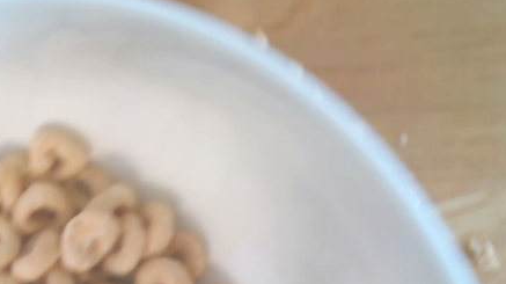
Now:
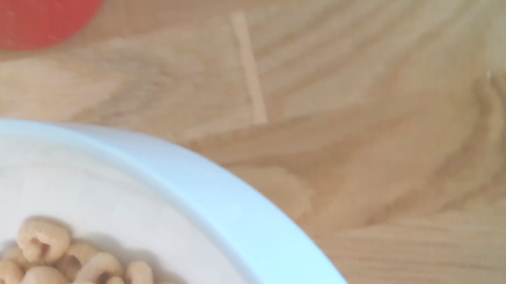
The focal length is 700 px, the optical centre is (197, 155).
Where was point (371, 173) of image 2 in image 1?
out of view
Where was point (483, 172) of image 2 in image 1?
out of view
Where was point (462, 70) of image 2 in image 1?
out of view
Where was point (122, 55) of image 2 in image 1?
out of view
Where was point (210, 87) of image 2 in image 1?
out of view
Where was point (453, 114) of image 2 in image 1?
out of view
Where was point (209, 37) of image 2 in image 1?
out of view
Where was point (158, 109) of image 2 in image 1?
out of view
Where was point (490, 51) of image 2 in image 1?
out of view
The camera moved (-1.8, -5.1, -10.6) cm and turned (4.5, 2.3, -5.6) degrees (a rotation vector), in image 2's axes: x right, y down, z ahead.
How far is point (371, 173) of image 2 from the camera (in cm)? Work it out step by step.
Match in image 1: out of view, so can't triangulate
Depth ≈ 27.9 cm
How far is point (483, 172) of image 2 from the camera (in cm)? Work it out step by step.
Match in image 1: out of view, so can't triangulate
Depth ≈ 27.4 cm
